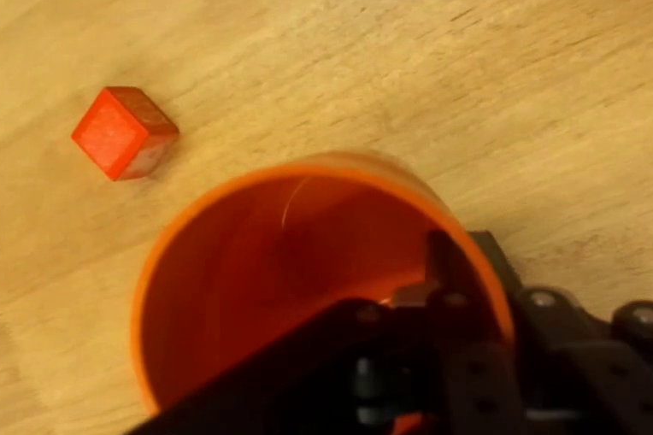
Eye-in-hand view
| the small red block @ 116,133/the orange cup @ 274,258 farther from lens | small red block |
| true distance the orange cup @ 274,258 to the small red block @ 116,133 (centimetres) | 17.0 |
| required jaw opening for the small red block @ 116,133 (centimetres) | 4.7 |
